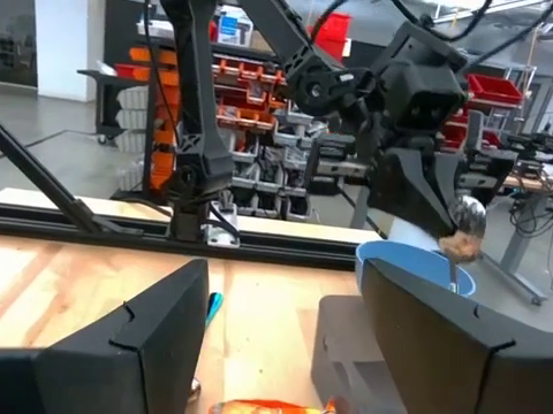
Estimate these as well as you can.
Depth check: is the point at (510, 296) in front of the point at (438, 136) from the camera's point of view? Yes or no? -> no
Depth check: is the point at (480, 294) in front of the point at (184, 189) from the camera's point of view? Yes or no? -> no
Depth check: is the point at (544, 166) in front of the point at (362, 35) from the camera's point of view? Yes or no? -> yes
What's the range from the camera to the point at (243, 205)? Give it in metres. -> 2.29
